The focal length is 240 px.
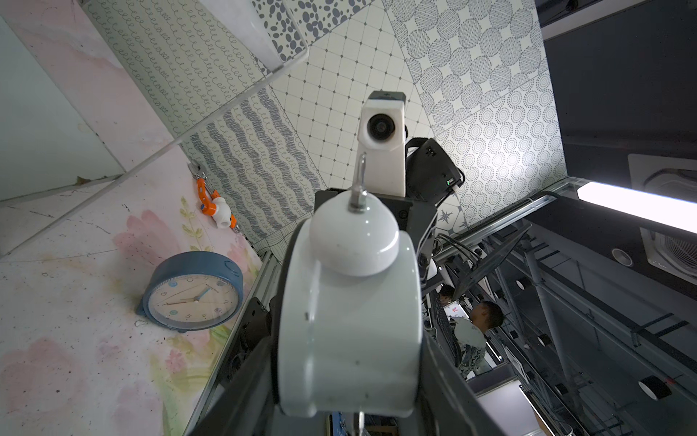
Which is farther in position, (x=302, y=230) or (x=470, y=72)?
(x=470, y=72)

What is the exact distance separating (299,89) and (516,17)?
22.76 inches

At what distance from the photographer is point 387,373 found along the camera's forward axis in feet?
0.261

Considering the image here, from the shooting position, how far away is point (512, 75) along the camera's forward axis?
2.171 ft

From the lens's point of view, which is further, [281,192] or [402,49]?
[281,192]

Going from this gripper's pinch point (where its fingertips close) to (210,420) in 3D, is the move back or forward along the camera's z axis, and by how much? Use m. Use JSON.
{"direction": "back", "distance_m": 0.036}

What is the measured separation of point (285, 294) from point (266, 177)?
0.678 metres

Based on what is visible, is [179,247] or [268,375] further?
[179,247]

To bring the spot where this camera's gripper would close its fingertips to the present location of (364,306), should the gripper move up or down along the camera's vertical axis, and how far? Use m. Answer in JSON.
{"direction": "up", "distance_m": 0.021}

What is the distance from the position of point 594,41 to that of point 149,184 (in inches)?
129.42

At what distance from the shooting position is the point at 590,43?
2127mm

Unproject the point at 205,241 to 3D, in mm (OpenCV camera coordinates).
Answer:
(-301, 60, 531)

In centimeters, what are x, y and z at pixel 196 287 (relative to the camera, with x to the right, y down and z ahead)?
(-20.7, 9.9, 34.3)

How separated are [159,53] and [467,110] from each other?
82.1cm

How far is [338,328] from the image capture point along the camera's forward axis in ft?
0.264

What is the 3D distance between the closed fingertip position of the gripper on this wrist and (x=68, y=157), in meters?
0.240

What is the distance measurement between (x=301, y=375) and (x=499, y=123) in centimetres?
82.7

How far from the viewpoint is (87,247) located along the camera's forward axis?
0.319 m

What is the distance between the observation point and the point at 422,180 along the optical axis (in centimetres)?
27.5

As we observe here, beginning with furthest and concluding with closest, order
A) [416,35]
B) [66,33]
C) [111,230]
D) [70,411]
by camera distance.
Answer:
[416,35] → [66,33] → [111,230] → [70,411]

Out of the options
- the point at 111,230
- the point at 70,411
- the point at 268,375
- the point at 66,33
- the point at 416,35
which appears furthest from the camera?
the point at 416,35

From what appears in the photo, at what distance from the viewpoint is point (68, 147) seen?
0.186 meters

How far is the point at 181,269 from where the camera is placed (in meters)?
0.321

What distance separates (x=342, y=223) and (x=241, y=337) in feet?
1.600

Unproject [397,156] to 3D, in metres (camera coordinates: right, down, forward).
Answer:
(0.044, -0.043, 0.198)

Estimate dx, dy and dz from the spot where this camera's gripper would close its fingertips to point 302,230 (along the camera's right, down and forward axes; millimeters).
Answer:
(-16, -44, 0)

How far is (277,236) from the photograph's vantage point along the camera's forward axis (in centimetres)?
77.9
